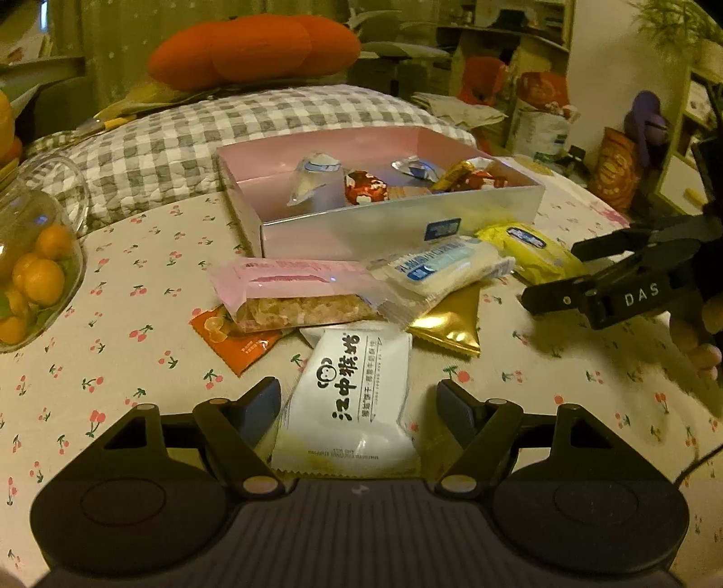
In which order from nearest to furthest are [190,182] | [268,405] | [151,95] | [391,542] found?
[391,542] < [268,405] < [190,182] < [151,95]

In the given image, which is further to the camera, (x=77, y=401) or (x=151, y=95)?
(x=151, y=95)

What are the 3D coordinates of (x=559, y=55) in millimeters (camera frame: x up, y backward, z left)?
(1409, -1225, -1125)

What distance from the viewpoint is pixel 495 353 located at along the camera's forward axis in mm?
177

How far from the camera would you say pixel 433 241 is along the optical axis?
9.10 inches

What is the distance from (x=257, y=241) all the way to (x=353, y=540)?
0.163m

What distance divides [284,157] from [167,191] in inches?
5.08

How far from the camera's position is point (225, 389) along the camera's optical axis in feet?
0.521

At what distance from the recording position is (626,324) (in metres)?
0.199

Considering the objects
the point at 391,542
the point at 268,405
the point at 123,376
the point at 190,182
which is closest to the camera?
the point at 391,542

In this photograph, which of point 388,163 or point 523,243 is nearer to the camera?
point 523,243

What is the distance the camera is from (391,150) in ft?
1.255

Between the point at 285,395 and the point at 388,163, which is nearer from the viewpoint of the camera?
the point at 285,395

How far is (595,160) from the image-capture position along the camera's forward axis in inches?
49.26

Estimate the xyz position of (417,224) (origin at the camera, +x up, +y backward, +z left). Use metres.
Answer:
(0.054, -0.214, -0.039)

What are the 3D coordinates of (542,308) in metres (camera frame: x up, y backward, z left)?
(-0.001, -0.193, -0.118)

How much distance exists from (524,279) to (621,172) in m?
1.447

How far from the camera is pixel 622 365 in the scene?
0.170 metres

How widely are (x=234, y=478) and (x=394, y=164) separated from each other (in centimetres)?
36.0

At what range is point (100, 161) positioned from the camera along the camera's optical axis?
247mm

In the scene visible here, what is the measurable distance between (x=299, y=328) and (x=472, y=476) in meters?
0.126

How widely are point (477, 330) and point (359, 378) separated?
0.243 ft

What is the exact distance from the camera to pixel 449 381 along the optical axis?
0.457 feet
